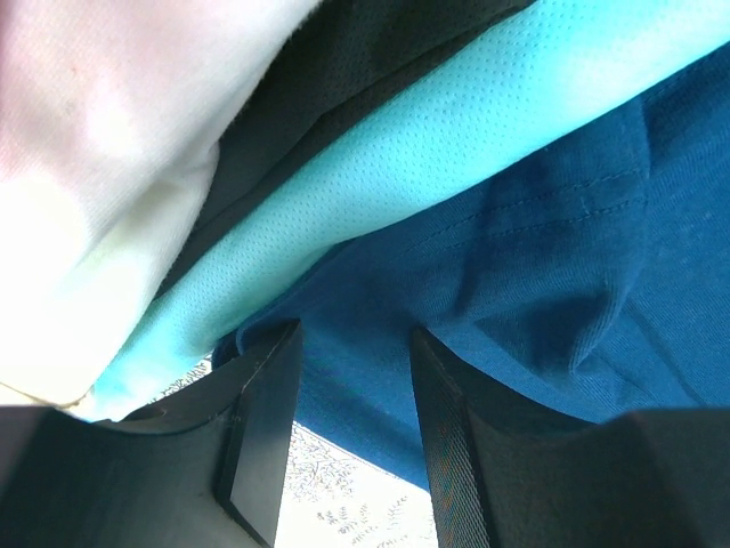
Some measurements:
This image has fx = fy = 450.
Input: Quick one: depth of point (492, 341)?
Output: 14.5 centimetres
Input: How far off is point (664, 370) from whoever took this picture?
Output: 15.3 centimetres
Input: What is the distance between the camera and point (630, 232)?
Output: 11.3 centimetres
Input: Is point (24, 330) in front of point (165, 442), as seen from the camera?
Output: no
Input: What's the 3D distance point (664, 370) to point (226, 21)?
Output: 16.9 centimetres
Input: Which of point (113, 357) and point (226, 21) is the camera farther from?
Output: point (113, 357)
Input: Compute the norm of the vector from point (24, 330) to point (492, 341).
Output: 13.7 centimetres
